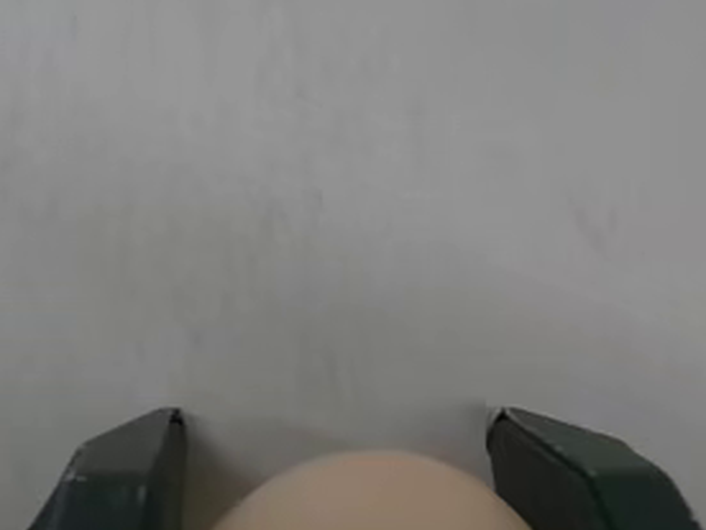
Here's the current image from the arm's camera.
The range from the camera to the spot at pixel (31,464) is 9.6 centimetres.
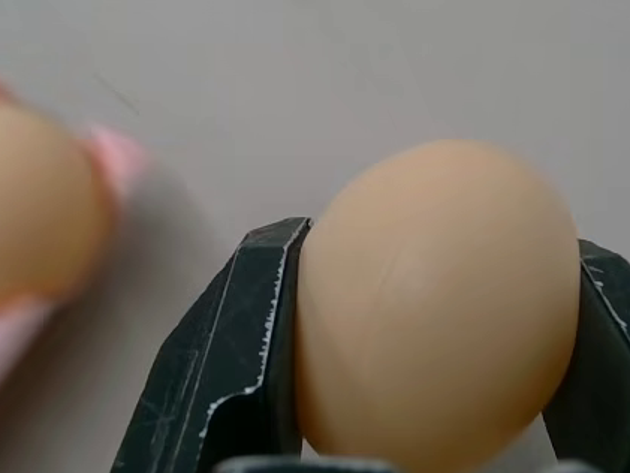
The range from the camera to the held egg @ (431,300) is 6.6 centimetres.
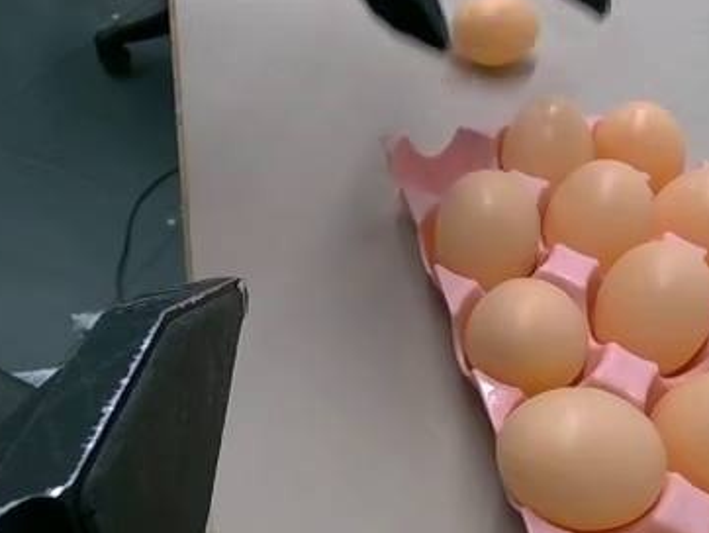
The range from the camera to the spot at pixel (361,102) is 39.5 centimetres.
